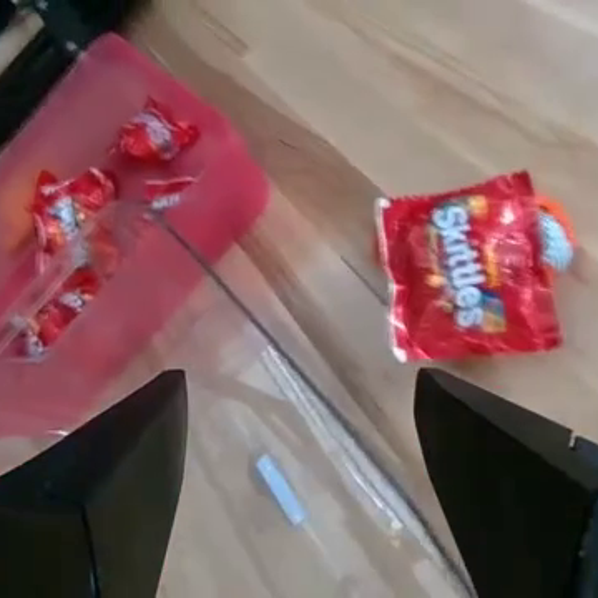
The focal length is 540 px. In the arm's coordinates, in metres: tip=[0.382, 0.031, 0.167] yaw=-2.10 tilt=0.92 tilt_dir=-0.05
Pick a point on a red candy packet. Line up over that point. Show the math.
Red candy packet: at (459, 235)
Going straight down, the gripper lands at: (480, 474)
Error right in the image ~ 0.014 m (measured in the arm's xy plane; from this camera angle, the point appears left of the landing spot)
Error up in the image ~ 0.103 m
Image right, in the arm's axes = (cos(yaw), sin(yaw)) = (cos(-2.10), sin(-2.10)) = (-0.505, -0.863)
Image up, in the arm's axes = (-sin(yaw), cos(yaw)) = (0.863, -0.505)
Move = error right * image right + error up * image up = 0.014 * (-0.505, -0.863) + 0.103 * (0.863, -0.505) = (0.082, -0.064) m
New position = tip + move = (0.382, 0.031) + (0.082, -0.064) = (0.464, -0.033) m
Distance to move = sqrt(0.082**2 + (-0.064)**2) = 0.104 m
Lined up already (within 0.02 m)? 0.104 >= 0.02, so no
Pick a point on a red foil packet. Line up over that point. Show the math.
Red foil packet: at (156, 135)
Going straight down, the gripper lands at: (480, 474)
Error right in the image ~ -0.182 m
Error up in the image ~ 0.250 m
Image right, in the arm's axes = (cos(yaw), sin(yaw)) = (cos(-2.10), sin(-2.10)) = (-0.505, -0.863)
Image up, in the arm's axes = (-sin(yaw), cos(yaw)) = (0.863, -0.505)
Move = error right * image right + error up * image up = -0.182 * (-0.505, -0.863) + 0.250 * (0.863, -0.505) = (0.308, 0.031) m
New position = tip + move = (0.382, 0.031) + (0.308, 0.031) = (0.690, 0.062) m
Distance to move = sqrt(0.308**2 + 0.031**2) = 0.310 m
Lined up already (within 0.02 m)? 0.310 >= 0.02, so no
